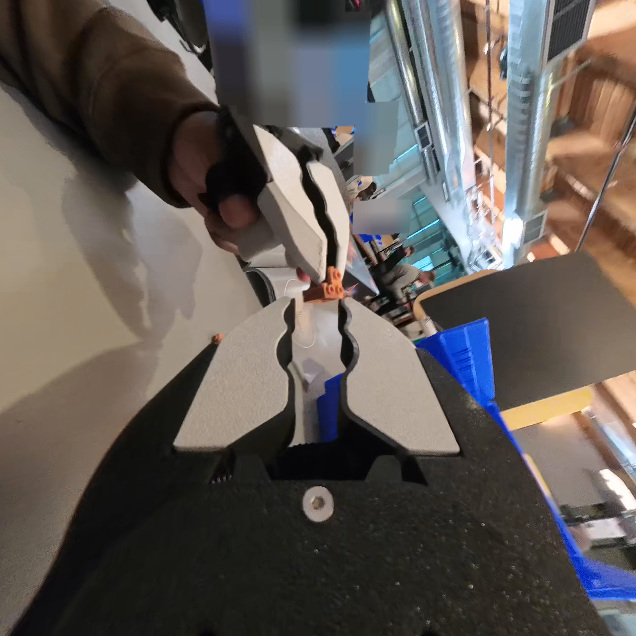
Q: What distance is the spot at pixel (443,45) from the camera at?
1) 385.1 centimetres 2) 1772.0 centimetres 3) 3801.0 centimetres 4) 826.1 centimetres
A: 1
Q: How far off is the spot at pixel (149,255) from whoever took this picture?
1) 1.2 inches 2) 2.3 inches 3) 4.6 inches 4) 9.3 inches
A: 4
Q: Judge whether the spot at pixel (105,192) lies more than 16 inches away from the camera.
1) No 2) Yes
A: 1
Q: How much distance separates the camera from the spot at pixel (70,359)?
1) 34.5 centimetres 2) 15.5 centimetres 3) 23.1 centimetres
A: 2
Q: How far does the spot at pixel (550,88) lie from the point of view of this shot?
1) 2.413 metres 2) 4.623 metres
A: 1
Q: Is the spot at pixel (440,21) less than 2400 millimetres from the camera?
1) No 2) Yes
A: 1
